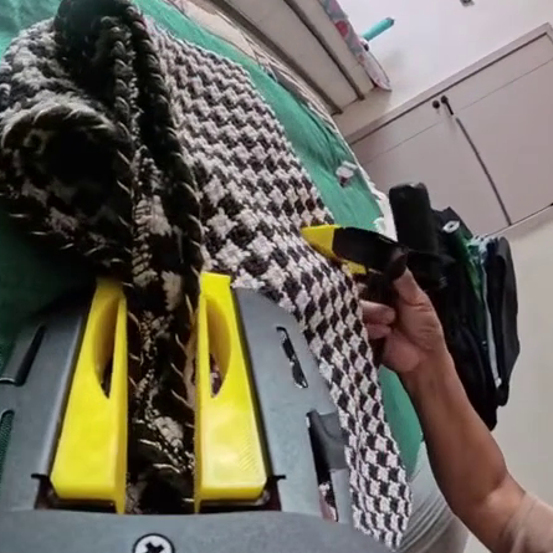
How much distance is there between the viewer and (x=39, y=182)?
0.103m

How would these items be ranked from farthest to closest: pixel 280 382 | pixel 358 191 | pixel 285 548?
pixel 358 191
pixel 280 382
pixel 285 548

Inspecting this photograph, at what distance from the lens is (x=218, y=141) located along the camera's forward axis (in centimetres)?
22.8

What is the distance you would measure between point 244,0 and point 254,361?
5.157 ft

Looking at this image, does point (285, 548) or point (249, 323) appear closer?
point (285, 548)

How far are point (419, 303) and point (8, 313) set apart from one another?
311 millimetres

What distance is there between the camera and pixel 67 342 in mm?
80

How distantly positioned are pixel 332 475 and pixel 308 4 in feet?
5.869

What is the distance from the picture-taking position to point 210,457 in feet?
0.218

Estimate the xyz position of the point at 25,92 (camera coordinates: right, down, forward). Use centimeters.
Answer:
(-10.0, -8.1, 11.0)

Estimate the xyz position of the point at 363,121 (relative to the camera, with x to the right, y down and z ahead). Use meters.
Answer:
(0.659, -1.070, 2.377)

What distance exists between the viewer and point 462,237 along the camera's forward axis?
0.754m

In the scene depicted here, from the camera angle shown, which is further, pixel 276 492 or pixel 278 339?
pixel 278 339

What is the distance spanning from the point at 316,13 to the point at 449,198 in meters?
1.363

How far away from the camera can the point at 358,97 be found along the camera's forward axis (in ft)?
7.772

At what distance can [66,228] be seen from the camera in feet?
0.358

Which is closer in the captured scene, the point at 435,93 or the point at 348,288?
the point at 348,288

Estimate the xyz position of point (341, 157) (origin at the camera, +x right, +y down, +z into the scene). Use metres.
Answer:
(0.166, -0.283, 0.837)

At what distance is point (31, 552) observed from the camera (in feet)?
0.112

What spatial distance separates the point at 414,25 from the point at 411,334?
267.0 centimetres

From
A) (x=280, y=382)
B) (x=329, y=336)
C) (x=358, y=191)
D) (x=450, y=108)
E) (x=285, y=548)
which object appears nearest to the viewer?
(x=285, y=548)

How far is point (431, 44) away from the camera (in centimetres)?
206.7
